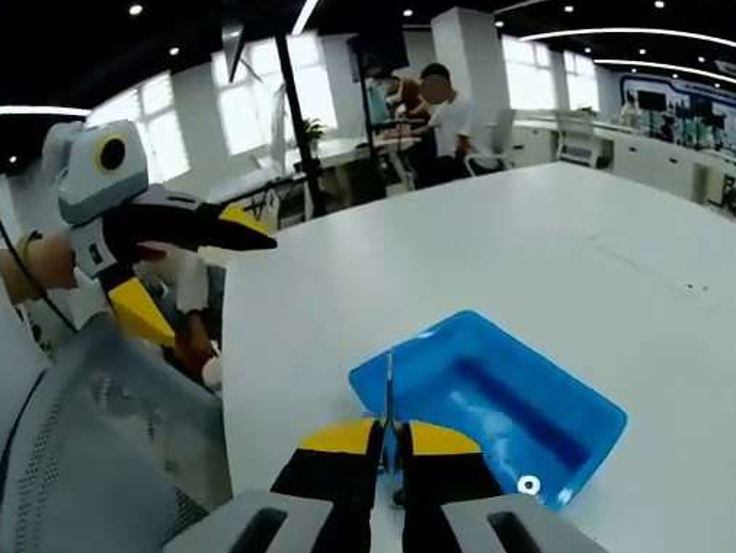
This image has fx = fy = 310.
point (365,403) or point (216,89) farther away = point (216,89)
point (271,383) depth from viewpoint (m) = 0.295
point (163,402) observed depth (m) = 0.222
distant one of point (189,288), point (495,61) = point (495,61)
